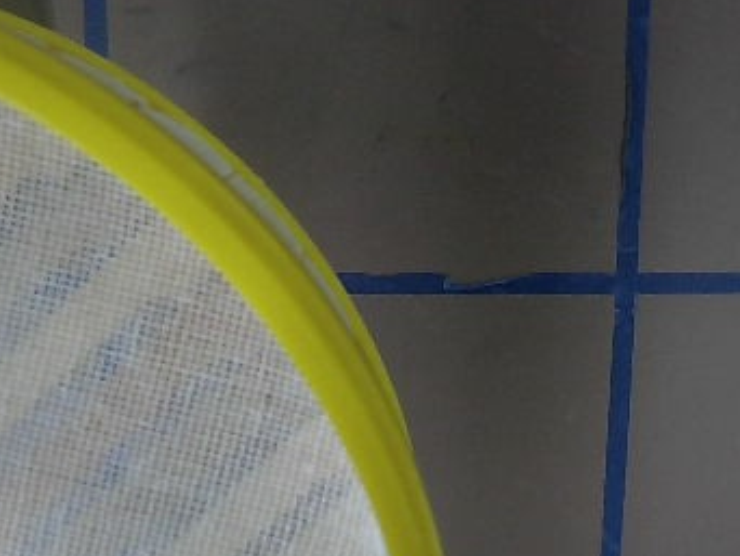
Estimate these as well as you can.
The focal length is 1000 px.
Query: Pick the nearer of the spot at pixel (351, 511) and the spot at pixel (531, 243). Answer in JSON.
Result: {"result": "spot at pixel (351, 511)"}
Query: Less than 20 centimetres between the lens and the spot at pixel (96, 65)? Answer in JSON.
Result: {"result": true}
Query: How far into the scene is the spot at pixel (316, 293), counting from the camera? Answer in cm. Answer in JSON.
Result: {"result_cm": 13.3}
Query: What's the spatial distance between the spot at pixel (531, 243) and the spot at pixel (665, 396)? Answer in cm. Answer in JSON.
Result: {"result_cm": 9.9}
Query: How far does the spot at pixel (269, 61) lie from the point of view of this shot? Answer in cm. Answer in JSON.
Result: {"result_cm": 43.7}
Query: From the spot at pixel (269, 61), how far is the spot at pixel (96, 65)? Answer in cm. Answer in JSON.
Result: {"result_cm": 30.3}
Query: Quick one: depth of the spot at pixel (399, 323)? Answer in cm. Answer in JSON.
Result: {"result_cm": 46.0}
Query: Depth reading at the spot at pixel (665, 396)? Answer in cm. Answer in JSON.
Result: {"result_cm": 47.2}
